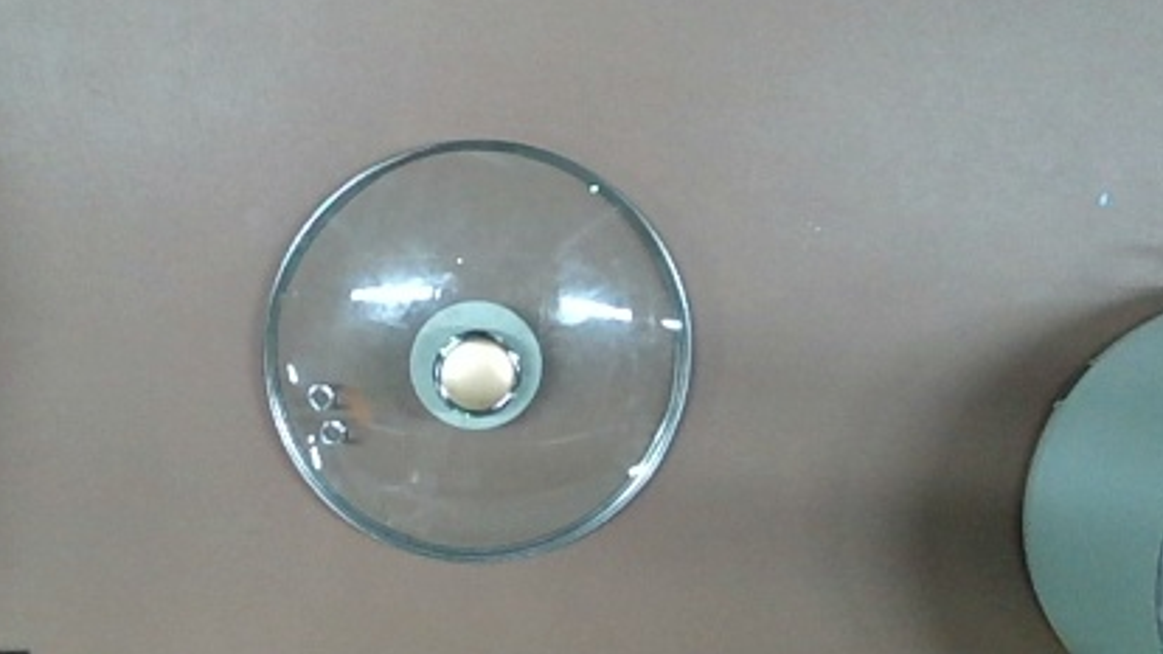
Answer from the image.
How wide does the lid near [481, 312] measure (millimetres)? 241 mm
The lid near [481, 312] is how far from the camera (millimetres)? 582 mm
